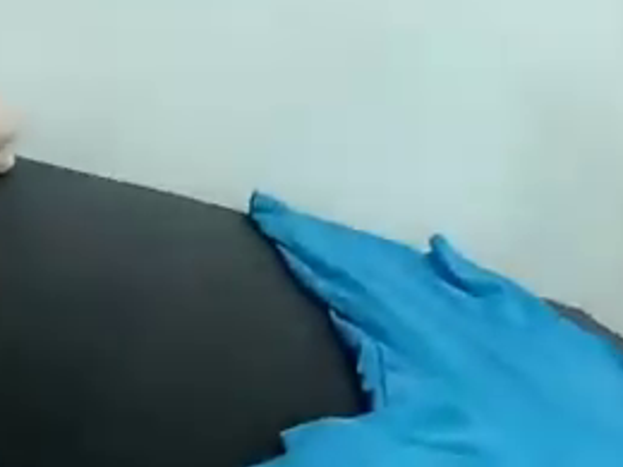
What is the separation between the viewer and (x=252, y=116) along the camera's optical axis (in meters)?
0.593

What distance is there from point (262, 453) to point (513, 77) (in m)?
0.700

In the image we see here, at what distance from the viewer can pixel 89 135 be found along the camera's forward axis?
0.530m

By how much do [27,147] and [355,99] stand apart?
0.397 metres

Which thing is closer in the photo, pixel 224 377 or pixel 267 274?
pixel 224 377

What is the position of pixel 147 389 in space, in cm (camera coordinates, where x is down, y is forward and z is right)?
(5.6, 17.6, -6.2)

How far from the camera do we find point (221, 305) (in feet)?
0.943

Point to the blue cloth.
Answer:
(540, 456)

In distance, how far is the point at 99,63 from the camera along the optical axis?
20.05 inches

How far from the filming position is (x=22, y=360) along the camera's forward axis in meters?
0.162

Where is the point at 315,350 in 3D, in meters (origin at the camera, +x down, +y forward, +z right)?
(0.063, 0.269, 0.002)

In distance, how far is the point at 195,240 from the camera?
0.408 metres

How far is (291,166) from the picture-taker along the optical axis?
24.80 inches

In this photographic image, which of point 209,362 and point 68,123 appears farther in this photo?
point 68,123

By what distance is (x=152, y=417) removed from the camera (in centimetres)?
16.0

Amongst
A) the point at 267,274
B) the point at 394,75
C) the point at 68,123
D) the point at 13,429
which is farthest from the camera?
the point at 394,75

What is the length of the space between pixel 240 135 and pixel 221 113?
0.117 feet

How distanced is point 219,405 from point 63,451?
0.068 meters
